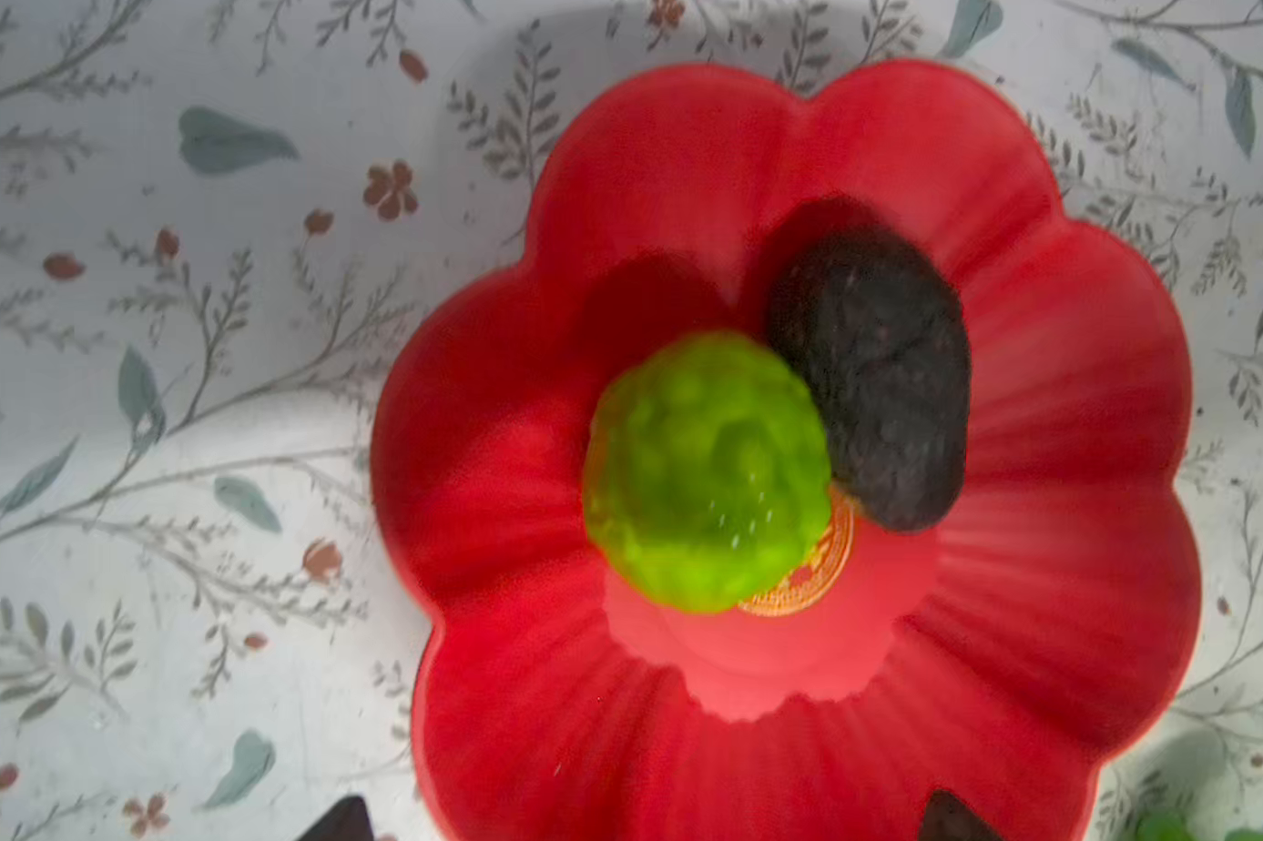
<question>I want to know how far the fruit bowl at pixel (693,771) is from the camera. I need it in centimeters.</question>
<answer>21 centimeters</answer>
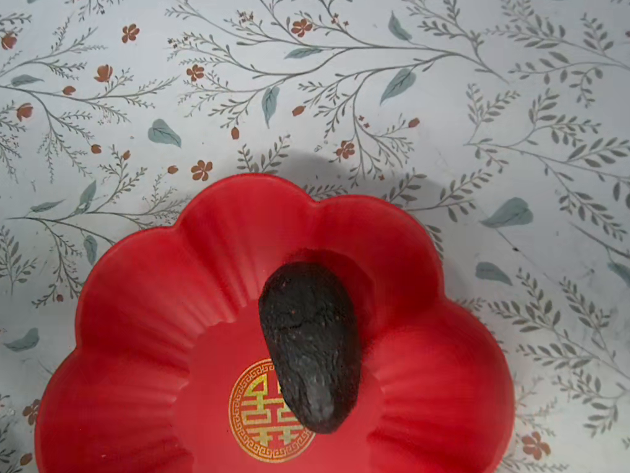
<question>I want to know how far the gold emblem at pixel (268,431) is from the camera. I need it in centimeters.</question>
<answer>26 centimeters</answer>
